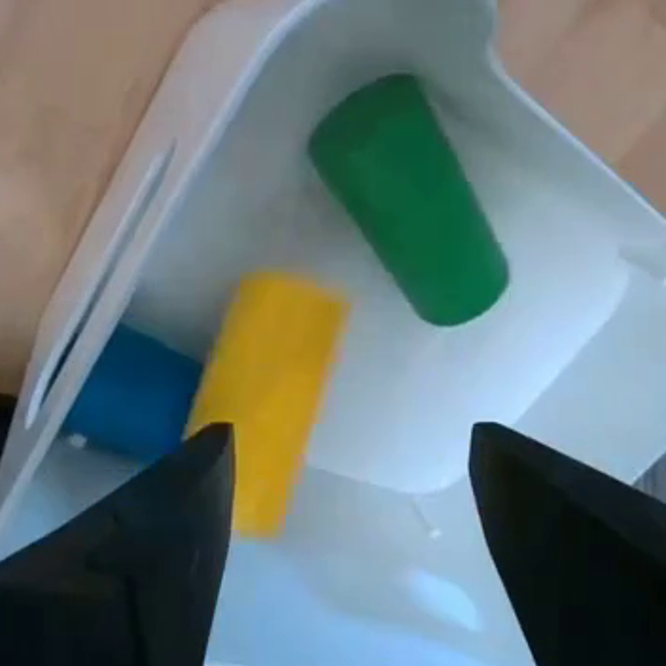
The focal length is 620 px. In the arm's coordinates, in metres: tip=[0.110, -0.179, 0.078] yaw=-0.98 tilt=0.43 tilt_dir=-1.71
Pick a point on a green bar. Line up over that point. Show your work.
Green bar: pixel (385, 159)
Where the gripper would land: (255, 293)
Gap right in the image: about 0.036 m
Gap up in the image: about 0.028 m
Image right, in the arm's axes = (cos(yaw), sin(yaw)) = (cos(-0.98), sin(-0.98)) = (0.557, -0.830)
Image up, in the arm's axes = (-sin(yaw), cos(yaw)) = (0.830, 0.557)
Move = gap right * image right + gap up * image up = 0.036 * (0.557, -0.830) + 0.028 * (0.830, 0.557) = (0.043, -0.014) m
Target = tip + move = (0.110, -0.179) + (0.043, -0.014) = (0.153, -0.193) m
Distance to move = sqrt(0.043^2 + (-0.014)^2) = 0.045 m
Already lined up (within 0.02 m)? 0.045 >= 0.02, so no
